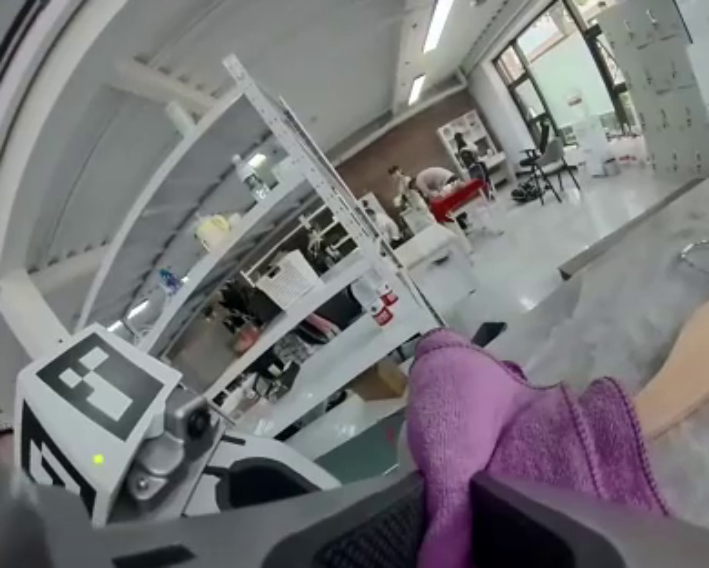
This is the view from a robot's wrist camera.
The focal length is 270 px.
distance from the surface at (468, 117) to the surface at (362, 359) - 6.0 meters.
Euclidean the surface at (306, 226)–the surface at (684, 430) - 6.3 meters.
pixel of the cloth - (497, 419)
